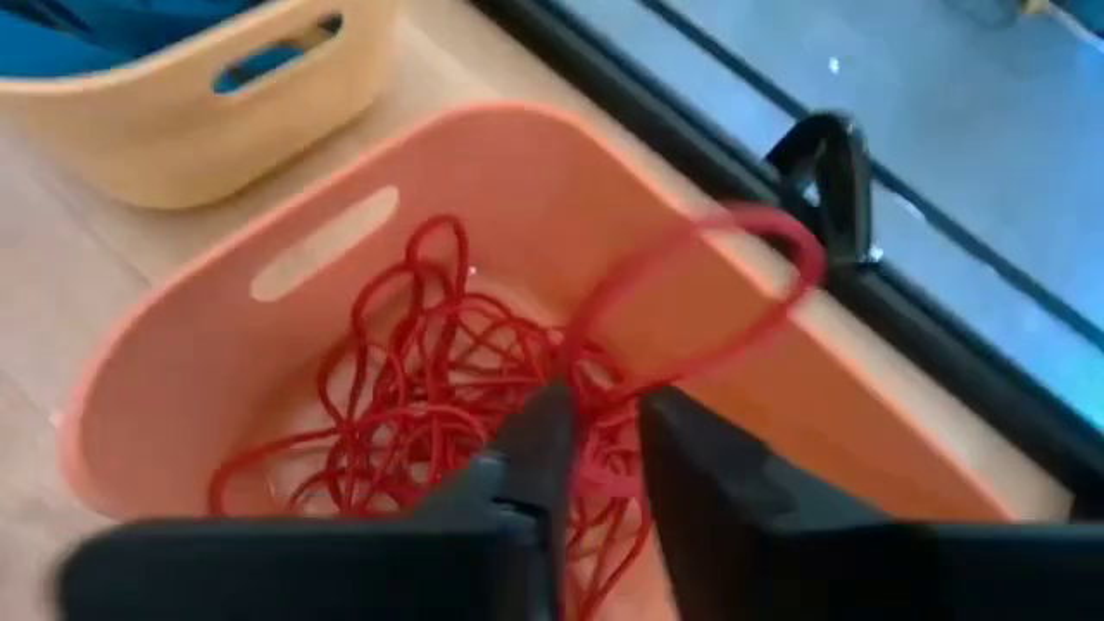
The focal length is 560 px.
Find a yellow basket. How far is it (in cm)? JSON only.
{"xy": [166, 140], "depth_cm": 16.3}
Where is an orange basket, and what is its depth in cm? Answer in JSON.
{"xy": [204, 364], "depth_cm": 13.9}
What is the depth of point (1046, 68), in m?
2.040
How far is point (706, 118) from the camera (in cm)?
26.9
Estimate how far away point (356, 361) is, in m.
0.195
